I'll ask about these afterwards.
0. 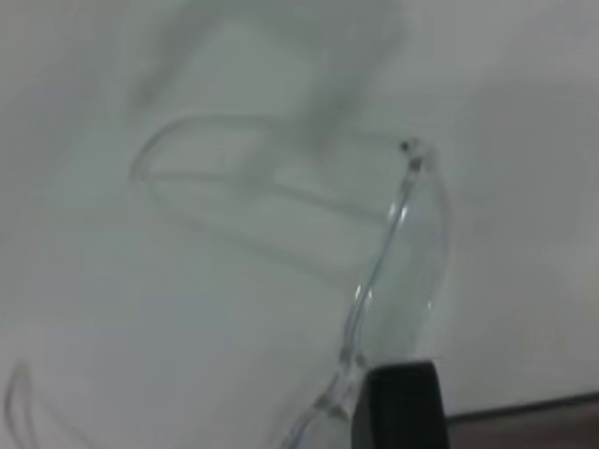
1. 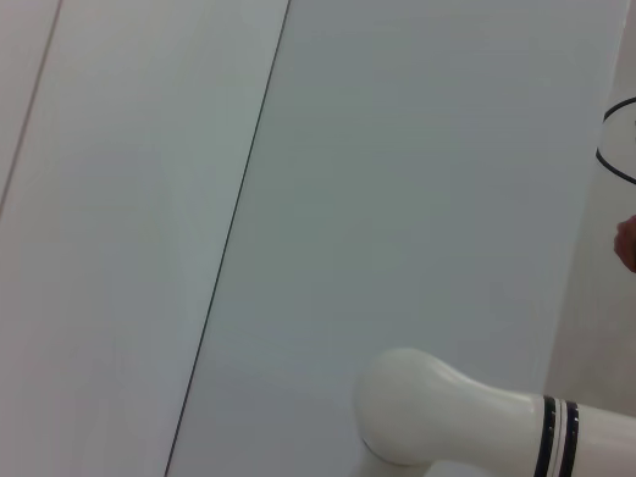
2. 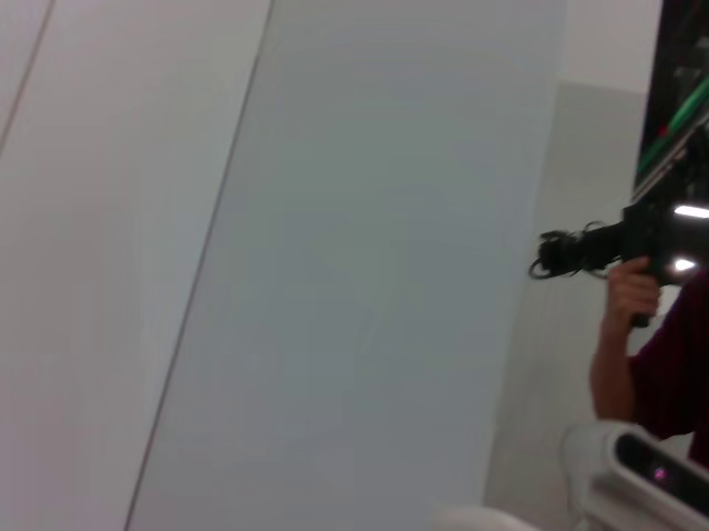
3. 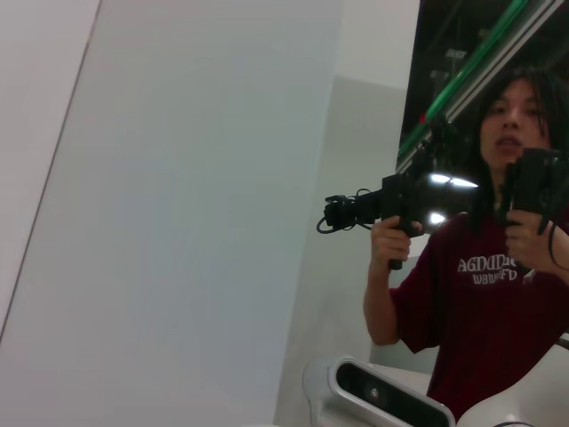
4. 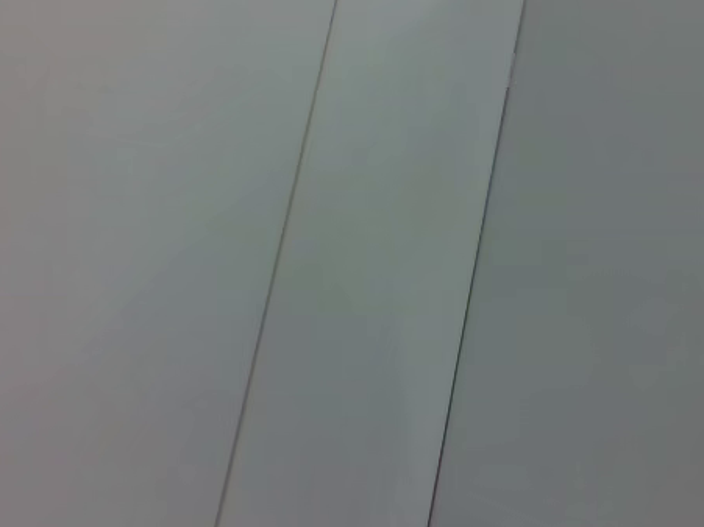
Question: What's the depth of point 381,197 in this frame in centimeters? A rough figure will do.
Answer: 82 cm

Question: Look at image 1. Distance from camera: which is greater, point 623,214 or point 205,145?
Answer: point 623,214

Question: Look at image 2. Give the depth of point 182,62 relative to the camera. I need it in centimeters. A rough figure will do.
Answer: 66 cm

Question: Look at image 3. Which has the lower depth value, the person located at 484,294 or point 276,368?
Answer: point 276,368

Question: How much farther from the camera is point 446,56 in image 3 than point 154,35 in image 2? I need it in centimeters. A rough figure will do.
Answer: 345 cm

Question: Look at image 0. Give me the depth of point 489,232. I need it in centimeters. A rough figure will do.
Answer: 36 cm

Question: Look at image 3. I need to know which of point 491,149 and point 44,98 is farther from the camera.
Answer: point 491,149

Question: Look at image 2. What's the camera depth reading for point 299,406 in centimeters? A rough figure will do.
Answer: 77 cm

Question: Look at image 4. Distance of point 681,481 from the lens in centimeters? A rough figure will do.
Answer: 90 cm

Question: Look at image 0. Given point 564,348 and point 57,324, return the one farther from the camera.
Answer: point 57,324

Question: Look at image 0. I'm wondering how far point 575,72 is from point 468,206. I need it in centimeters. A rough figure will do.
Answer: 6 cm

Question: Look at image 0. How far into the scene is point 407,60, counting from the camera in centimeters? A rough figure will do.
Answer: 39 cm

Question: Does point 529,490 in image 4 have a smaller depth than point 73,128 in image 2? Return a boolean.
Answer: false

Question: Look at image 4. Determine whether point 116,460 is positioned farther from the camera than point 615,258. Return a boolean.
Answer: false

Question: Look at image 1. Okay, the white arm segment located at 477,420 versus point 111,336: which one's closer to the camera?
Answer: the white arm segment located at 477,420

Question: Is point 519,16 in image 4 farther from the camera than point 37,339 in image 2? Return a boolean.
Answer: true

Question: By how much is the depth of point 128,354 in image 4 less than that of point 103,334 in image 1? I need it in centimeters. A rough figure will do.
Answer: 11 cm

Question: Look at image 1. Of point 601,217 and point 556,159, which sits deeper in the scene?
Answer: point 601,217

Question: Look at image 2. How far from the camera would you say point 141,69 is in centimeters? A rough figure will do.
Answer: 59 cm

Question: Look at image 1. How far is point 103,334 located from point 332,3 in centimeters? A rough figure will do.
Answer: 46 cm

